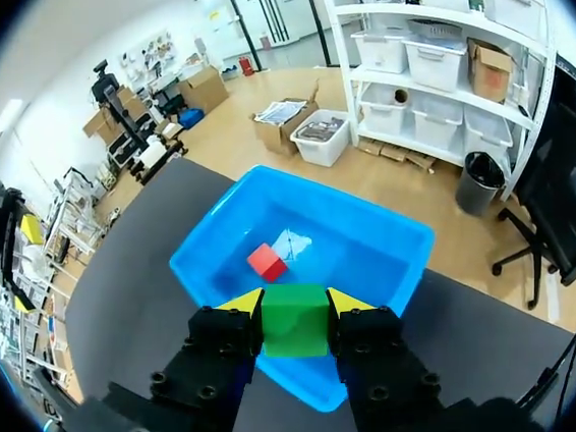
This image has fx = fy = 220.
From the camera's viewpoint, the closer of the blue plastic box at (338, 240) and the green cube at (294, 309) is the green cube.
The overall length of the small red cube at (266, 261) works out to 40 millimeters.
The physical width of the small red cube at (266, 261) comes out to 28 millimeters.
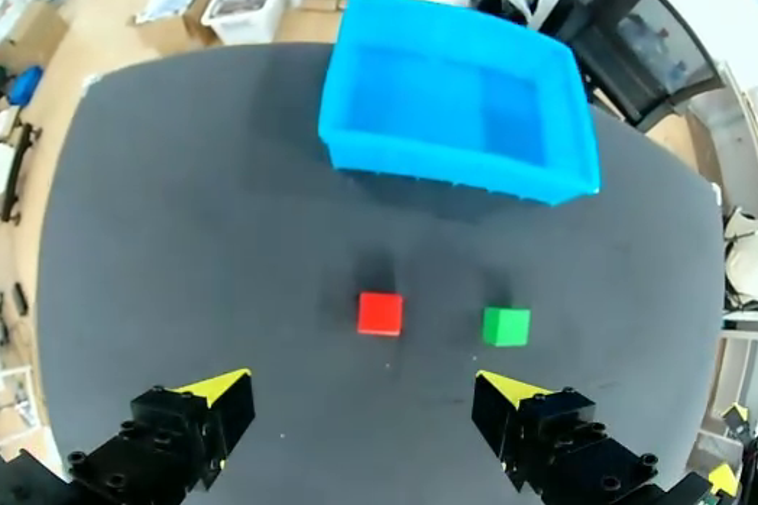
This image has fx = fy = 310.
From the camera's viewpoint, the closer of the blue plastic box at (444, 93) and the green cube at (505, 327) is the green cube.
The physical width of the red cube at (381, 307) comes out to 31 millimeters.
